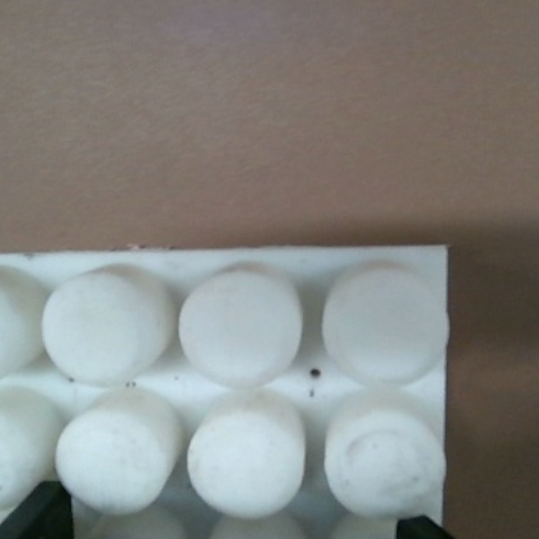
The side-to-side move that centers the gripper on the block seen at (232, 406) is 1 mm to the left.
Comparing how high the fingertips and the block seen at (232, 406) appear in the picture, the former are lower.
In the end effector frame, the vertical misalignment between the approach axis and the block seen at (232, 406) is 37 mm up.
